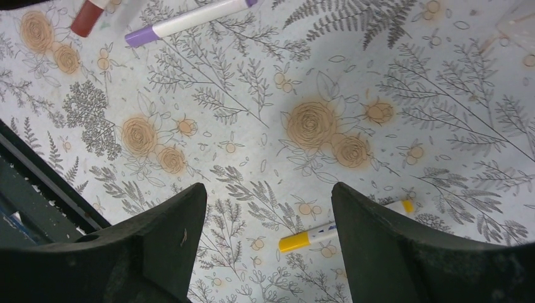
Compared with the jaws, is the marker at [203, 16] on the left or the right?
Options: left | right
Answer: left
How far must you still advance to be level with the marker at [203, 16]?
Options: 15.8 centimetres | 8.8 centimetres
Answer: 15.8 centimetres
